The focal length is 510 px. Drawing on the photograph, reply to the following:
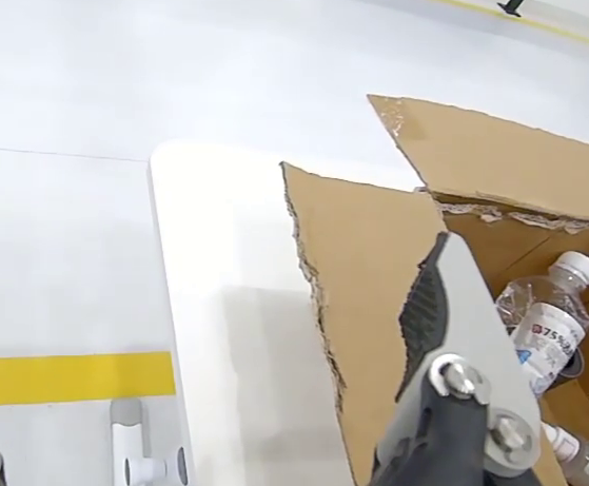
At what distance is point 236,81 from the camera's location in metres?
1.90

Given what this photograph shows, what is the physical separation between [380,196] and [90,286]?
989 millimetres

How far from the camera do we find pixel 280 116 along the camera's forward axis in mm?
1879

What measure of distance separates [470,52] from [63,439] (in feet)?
9.53

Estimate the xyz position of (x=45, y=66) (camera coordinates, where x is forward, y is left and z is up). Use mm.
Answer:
(1491, 794, 573)

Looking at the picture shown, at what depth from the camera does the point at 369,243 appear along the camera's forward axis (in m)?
0.27

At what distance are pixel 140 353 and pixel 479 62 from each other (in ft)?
8.53

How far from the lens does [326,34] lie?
8.033 feet

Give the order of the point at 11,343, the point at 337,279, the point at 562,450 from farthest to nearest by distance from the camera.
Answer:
the point at 11,343, the point at 562,450, the point at 337,279

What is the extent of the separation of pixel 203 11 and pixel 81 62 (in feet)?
2.46

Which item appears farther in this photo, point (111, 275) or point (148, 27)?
point (148, 27)

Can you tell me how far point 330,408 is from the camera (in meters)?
0.42

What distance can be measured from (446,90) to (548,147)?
2.21 meters

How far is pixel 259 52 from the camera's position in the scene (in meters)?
2.10

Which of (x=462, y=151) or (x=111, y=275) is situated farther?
(x=111, y=275)

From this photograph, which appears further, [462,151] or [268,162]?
[268,162]

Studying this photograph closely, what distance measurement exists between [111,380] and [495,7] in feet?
12.24

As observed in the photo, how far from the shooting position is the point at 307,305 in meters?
0.47

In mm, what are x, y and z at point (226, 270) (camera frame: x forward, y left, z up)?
(455, 61, -25)

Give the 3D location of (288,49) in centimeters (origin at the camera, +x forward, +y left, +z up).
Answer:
(221.8, 2.2, 84.8)

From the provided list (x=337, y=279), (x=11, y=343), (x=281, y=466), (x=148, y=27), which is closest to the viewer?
(x=337, y=279)

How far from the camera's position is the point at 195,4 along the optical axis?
213.0 cm

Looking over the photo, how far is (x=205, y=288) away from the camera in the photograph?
0.43 metres
